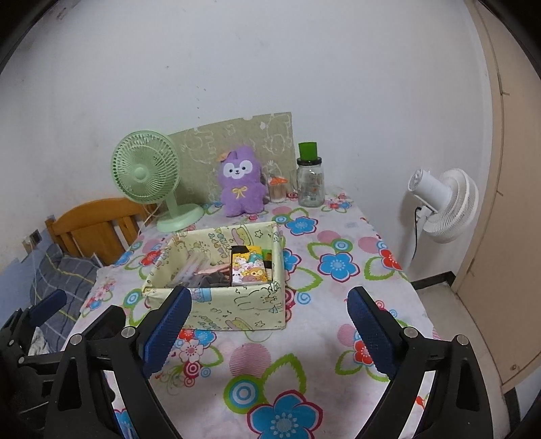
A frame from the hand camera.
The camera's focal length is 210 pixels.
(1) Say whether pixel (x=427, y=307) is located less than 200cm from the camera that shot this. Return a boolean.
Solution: true
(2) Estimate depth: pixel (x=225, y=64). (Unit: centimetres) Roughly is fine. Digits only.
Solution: 50
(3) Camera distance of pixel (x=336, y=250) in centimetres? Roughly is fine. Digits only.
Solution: 42
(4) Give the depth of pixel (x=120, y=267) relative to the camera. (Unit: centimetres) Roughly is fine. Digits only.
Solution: 46
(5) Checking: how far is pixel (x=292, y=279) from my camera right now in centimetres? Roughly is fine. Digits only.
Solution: 37
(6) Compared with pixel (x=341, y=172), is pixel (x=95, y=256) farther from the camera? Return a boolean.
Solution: true
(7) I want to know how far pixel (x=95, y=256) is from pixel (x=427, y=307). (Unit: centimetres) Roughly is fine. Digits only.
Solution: 193
